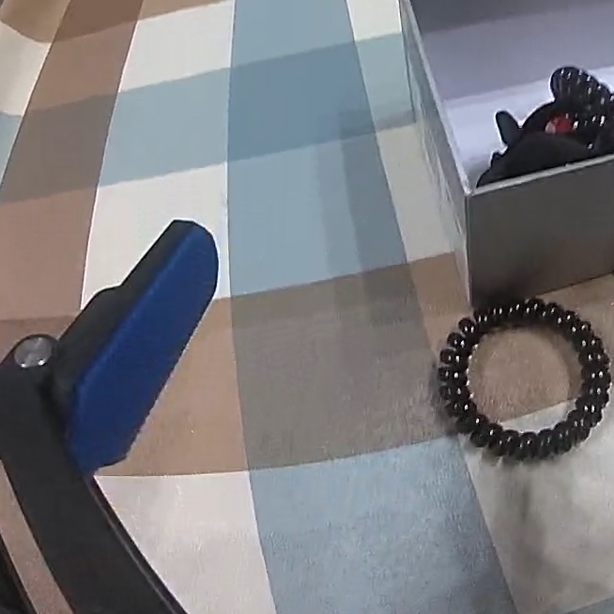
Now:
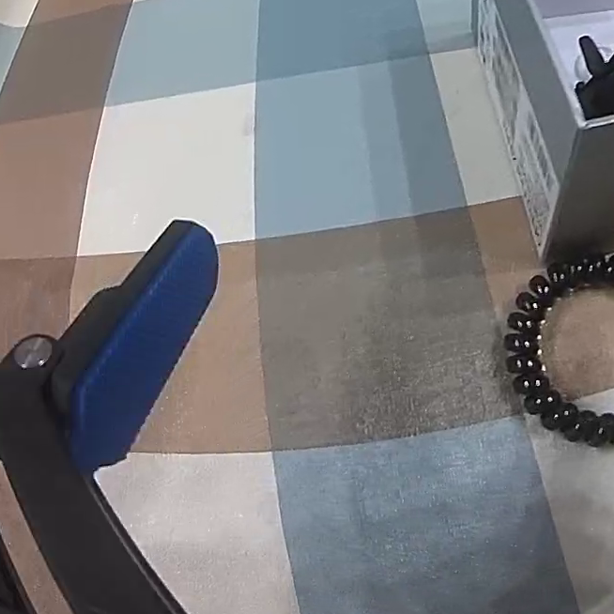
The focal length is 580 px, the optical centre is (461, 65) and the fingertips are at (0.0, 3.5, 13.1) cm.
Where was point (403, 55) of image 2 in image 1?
[353, 134]
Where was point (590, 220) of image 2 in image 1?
[503, 269]
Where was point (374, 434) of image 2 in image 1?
[333, 454]
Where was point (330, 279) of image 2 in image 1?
[293, 327]
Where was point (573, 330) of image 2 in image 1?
[498, 363]
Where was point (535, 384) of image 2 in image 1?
[464, 408]
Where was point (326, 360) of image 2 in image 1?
[291, 393]
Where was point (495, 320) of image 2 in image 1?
[431, 357]
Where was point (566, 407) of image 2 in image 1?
[492, 427]
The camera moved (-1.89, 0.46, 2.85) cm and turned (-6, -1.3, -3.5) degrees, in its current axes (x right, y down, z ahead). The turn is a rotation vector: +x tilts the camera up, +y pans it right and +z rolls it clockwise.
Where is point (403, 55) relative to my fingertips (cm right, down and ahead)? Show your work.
In image 1: (353, 134)
Lens distortion: small
With the camera's turn undone = (353, 134) rotated by (6, 1.3, 3.5) degrees = (365, 67)
Shift in x = 365 − 403 = -38 px
Pixels from centre = 365 − 461 = -96 px
Depth = (focal length × move right − pixels from centre × move ahead) / shift = (580 × (-1.89) − (-96) × 2.85) / (-38) = (-1096.2 − (-273.6)) / (-38) = -822.6 / (-38) = 21.6 cm
Right of the camera = (x − centre x) × depth / focal length = (403 − 461) × 21.6 / 580 = -2.2 cm
Down from the camera = (y − centre y) × depth / focal length = (55 − 65) × 21.6 / 580 = -0.4 cm
Offset = (right, down, depth) − fingertips = (-2.2, -0.4, 21.6) − (0.0, 3.5, 13.1) = (-2.2, -3.9, 8.5) cm
If I closed now, would that point be between the fingertips? no
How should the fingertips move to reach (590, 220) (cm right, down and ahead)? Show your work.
In image 1: (503, 269)
Lens distortion: small
With the camera's turn undone = (503, 269) rotated by (6, 1.3, 3.5) degrees = (504, 206)
Shift in x = 504 − 590 = -86 px
Pixels from centre = 504 − 461 = 43 px
Depth = (focal length × move right − pixels from centre × move ahead) / shift = (580 × (-1.89) − 43 × 2.85) / (-86) = (-1096.2 − 122.55) / (-86) = -1218.75 / (-86) = 14.2 cm
Right of the camera ≈ 3.3 cm
Down from the camera ≈ 3.9 cm
Offset = (right, down, depth) − fingertips = (3.3, 3.9, 14.2) − (0.0, 3.5, 13.1) = (3.3, 0.4, 1.1) cm
If I closed now, would that point be between the fingertips? maybe
